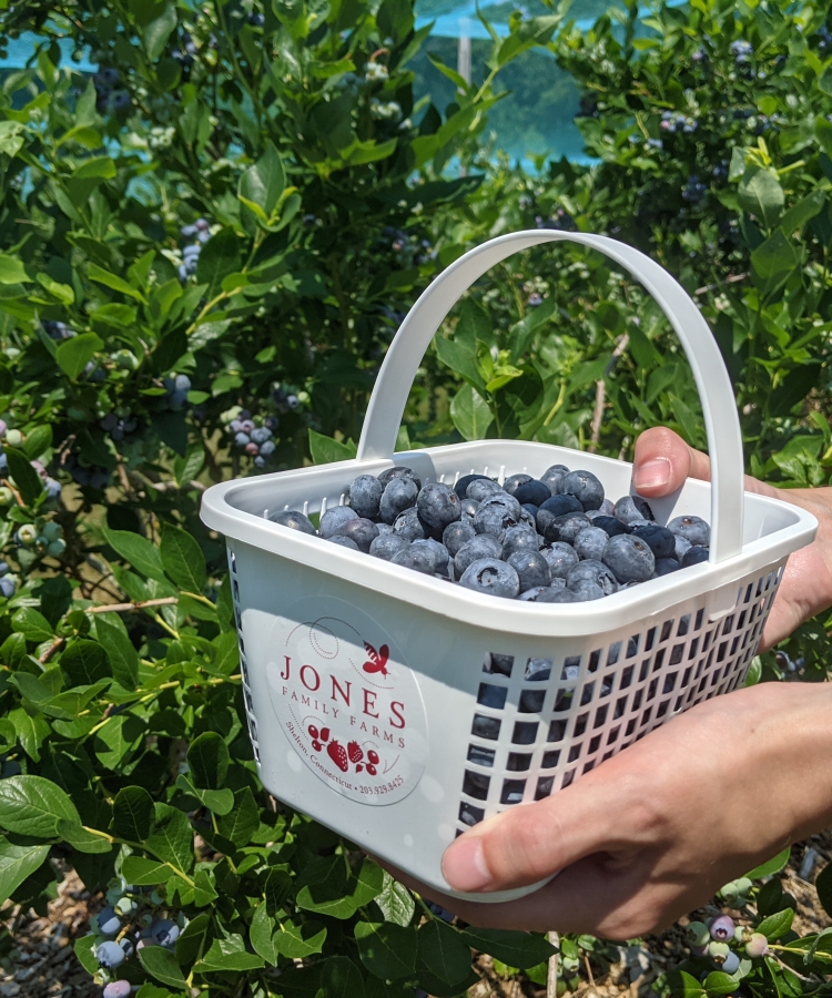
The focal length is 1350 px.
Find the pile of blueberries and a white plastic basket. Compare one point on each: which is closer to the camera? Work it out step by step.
Pile of blueberries: pixel (509, 531), depth ~ 46.6 cm
White plastic basket: pixel (446, 635), depth ~ 40.0 cm
Depths: 40.0 < 46.6
Closer: white plastic basket
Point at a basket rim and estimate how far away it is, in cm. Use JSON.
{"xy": [485, 604], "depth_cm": 38.0}
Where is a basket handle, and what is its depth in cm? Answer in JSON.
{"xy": [670, 306], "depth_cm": 42.7}
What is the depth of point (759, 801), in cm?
46.3
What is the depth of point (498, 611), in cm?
37.9
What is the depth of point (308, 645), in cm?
44.1
